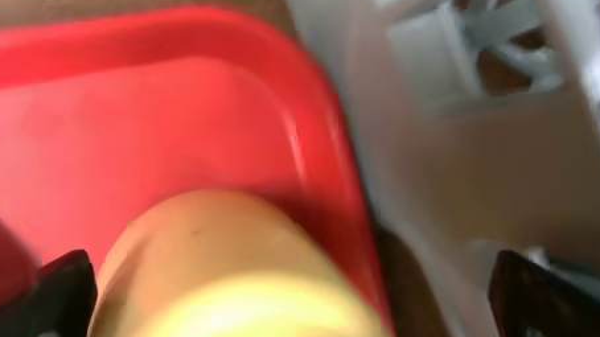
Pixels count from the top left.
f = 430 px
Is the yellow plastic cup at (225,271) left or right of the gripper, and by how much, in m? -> 0.012 m to the left
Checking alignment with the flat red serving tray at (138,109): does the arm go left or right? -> left
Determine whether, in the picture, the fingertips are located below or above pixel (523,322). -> above
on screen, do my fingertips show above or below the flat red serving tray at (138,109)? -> below
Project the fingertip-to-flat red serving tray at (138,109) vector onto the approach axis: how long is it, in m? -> 0.063 m
